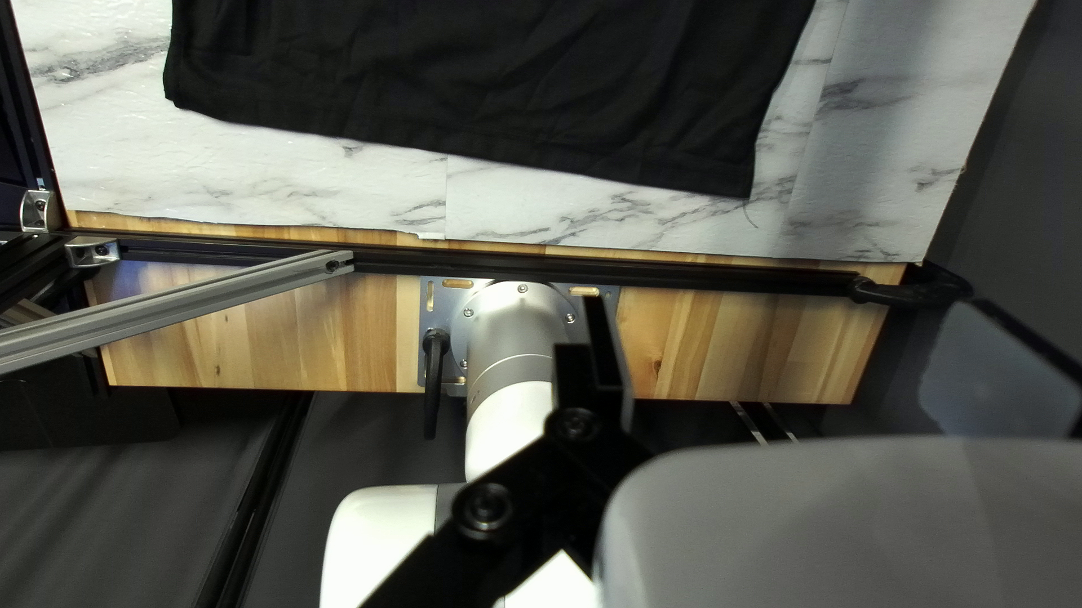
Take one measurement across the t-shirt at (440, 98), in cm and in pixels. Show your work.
Real size: about 47.1 cm
Edges: (168, 98), (770, 98)
Size in pixels = 770 - 168 = 602 px
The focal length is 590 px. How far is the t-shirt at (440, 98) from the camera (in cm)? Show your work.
Distance from the camera = focal length * real size / size in pixels = 590 * 47.1 / 602 = 46.2 cm
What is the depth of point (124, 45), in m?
0.43
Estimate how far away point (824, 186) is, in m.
0.53
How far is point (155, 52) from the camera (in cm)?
43.7
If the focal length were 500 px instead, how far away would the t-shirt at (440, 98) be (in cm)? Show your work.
Distance from the camera = focal length * real size / size in pixels = 500 * 47.1 / 602 = 39.1 cm
